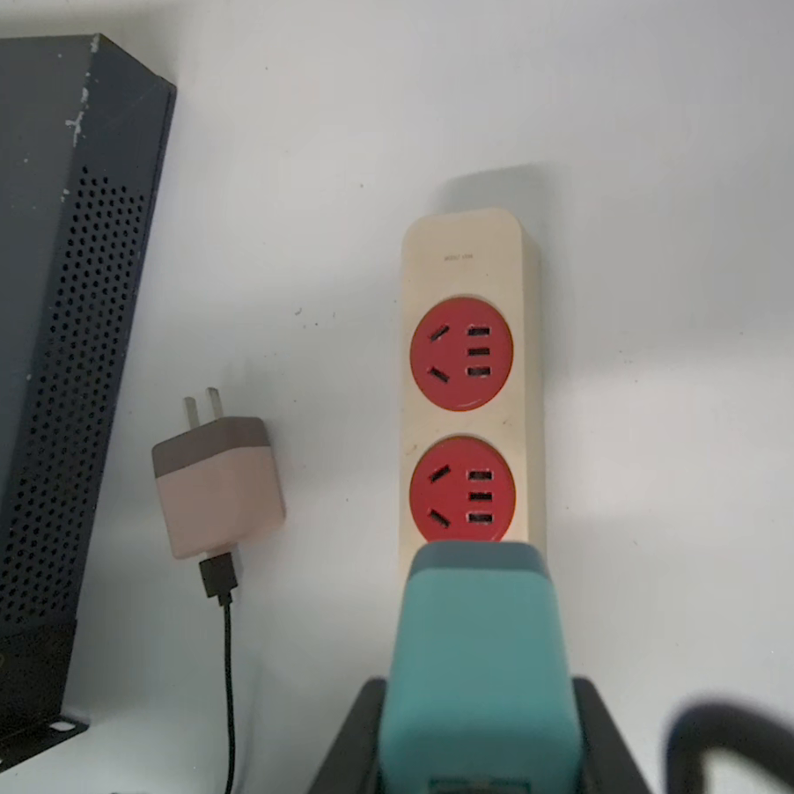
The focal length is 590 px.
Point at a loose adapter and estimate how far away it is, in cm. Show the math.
Position in the image: (218, 491)
Endpoints: (156, 485), (274, 459)
Apparent size = √((274 - 156)² + (485 - 459)²) = 121 px
True size ≈ 4.6 cm
Distance from the camera = focal length × true size / apparent size = 590 × 4.6 / 121 = 22.4 cm
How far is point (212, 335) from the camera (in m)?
0.272
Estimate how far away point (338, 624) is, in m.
0.238
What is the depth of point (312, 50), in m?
0.276
